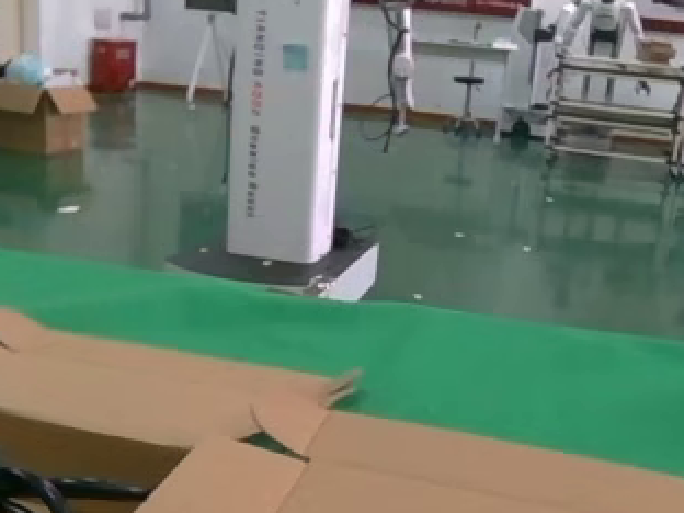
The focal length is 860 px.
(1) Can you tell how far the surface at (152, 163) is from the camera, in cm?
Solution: It's roughly 513.9 cm from the lens.
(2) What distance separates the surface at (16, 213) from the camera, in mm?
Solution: 4023 mm.
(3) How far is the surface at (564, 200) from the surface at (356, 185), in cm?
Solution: It comes to 120.0 cm.
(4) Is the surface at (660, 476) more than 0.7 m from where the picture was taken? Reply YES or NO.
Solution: NO.
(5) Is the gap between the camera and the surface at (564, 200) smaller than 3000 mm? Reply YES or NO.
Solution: NO.
